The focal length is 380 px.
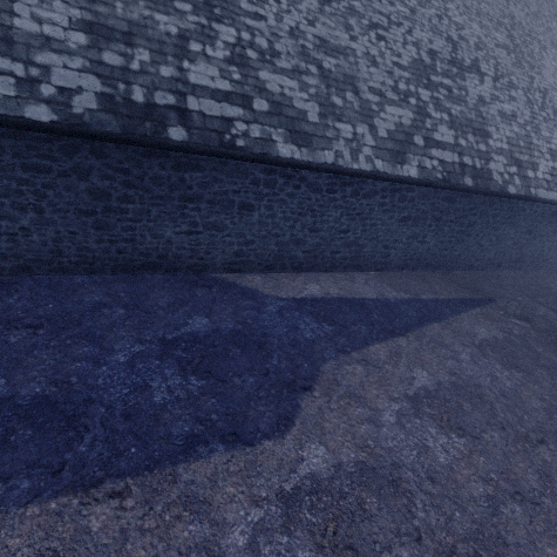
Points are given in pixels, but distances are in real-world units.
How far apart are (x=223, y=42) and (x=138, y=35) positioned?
1.62 m

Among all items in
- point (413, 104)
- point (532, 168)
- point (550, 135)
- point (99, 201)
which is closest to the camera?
point (99, 201)

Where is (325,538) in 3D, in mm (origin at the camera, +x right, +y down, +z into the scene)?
(595, 3294, 4501)

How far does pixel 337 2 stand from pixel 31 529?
11.8 meters

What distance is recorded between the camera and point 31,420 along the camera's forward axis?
492 centimetres

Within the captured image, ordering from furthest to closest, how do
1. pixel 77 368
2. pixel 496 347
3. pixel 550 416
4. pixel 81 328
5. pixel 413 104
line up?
pixel 413 104 > pixel 496 347 > pixel 550 416 > pixel 81 328 > pixel 77 368

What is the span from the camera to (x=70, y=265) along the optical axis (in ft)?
24.5

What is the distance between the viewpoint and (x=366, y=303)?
9552 mm

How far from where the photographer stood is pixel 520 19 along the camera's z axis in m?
14.0

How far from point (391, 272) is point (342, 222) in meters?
2.86

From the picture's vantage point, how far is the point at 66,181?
6.62 meters

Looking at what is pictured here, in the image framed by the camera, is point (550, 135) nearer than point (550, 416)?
No

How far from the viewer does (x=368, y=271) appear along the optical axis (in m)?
11.1

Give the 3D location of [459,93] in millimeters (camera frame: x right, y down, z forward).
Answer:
(5259, -5333, 11136)

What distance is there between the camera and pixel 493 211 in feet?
38.6

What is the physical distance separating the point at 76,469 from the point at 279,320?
4.54 meters

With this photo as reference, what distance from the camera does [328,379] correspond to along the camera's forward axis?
6903mm

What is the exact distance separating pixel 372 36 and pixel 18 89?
8223 millimetres

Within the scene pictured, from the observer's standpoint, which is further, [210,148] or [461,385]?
[461,385]

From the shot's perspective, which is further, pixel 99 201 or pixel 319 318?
pixel 319 318

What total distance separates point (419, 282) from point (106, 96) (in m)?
9.20

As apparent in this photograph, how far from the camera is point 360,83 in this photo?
9.36 metres

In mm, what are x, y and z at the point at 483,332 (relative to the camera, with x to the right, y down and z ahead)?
(5508, 1470, 9810)
